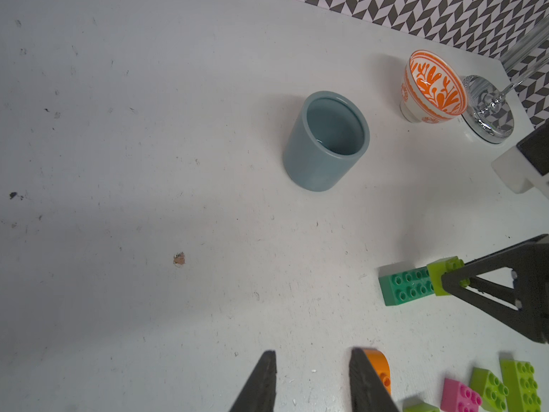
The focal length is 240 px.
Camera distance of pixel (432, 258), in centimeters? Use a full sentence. Relative to the camera, pixel (432, 258) sits at a depth of 30.2 cm.
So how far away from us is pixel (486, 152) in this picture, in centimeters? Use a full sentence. From where the picture was taken, pixel (486, 152) is about 42.8 cm away.
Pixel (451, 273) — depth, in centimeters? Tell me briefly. From the lens, pixel (451, 273) is about 21.4 cm away.
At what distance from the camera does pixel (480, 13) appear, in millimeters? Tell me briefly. The camera sees pixel (480, 13) at a depth of 495 mm.
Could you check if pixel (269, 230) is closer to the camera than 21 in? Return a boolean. True
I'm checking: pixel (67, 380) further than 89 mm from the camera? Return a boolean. True
